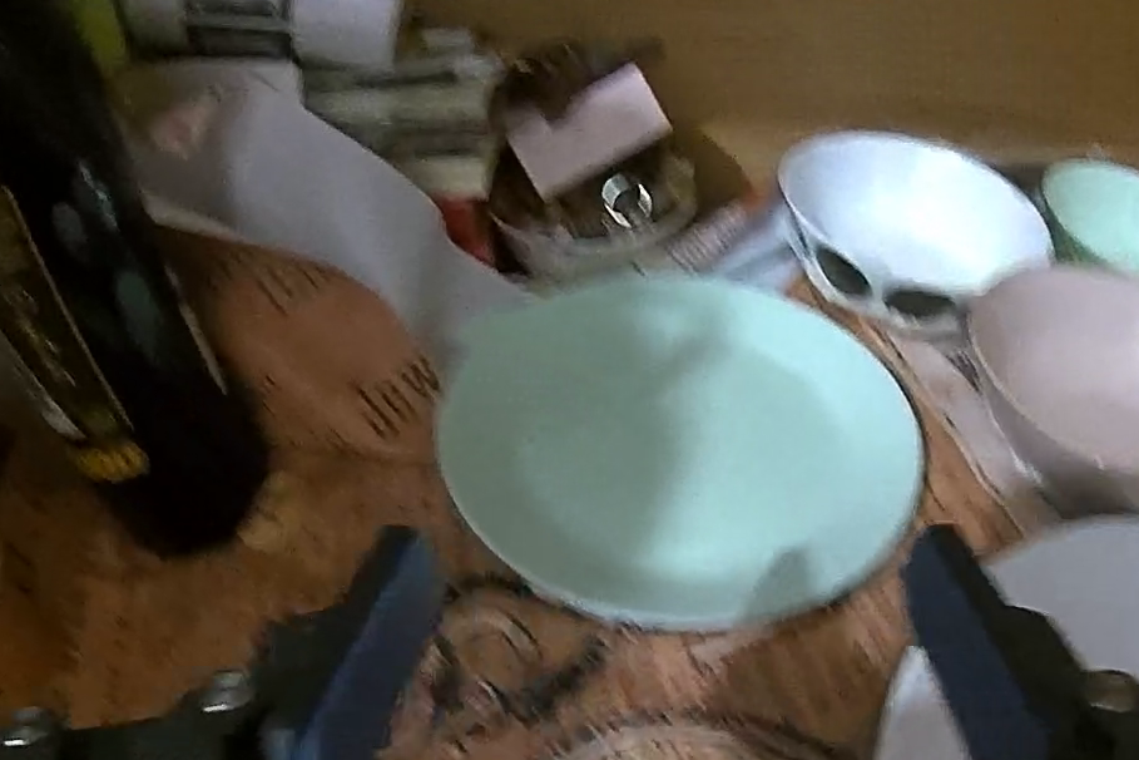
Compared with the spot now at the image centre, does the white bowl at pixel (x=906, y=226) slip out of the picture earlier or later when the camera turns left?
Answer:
Earlier.
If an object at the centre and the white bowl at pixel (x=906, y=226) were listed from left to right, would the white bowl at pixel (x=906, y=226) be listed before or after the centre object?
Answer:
After.
